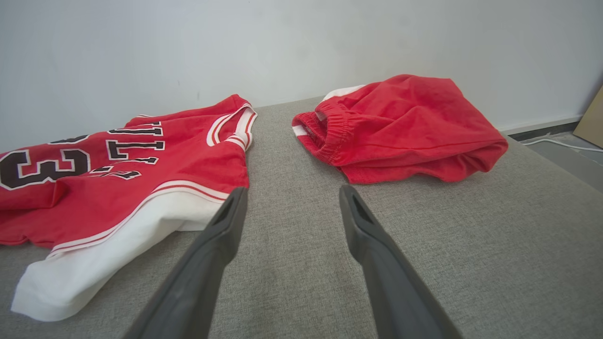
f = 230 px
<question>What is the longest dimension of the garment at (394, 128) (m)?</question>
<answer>0.187 metres.</answer>
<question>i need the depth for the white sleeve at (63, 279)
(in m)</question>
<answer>0.141 metres.</answer>
